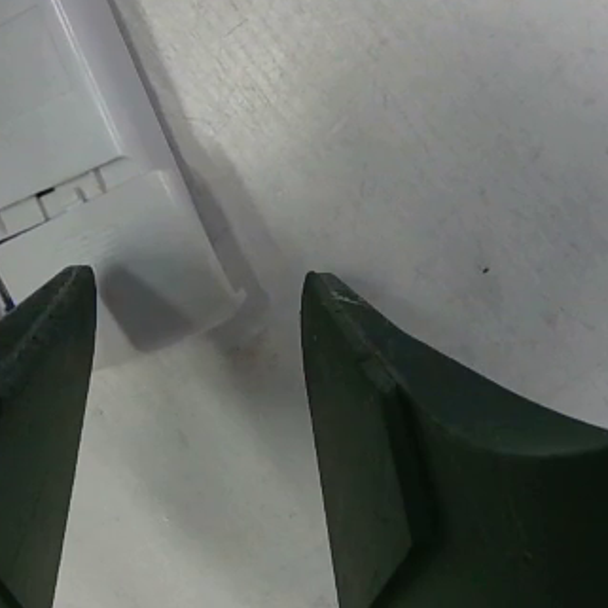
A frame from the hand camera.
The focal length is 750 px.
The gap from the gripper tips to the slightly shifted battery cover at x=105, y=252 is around 2 cm.
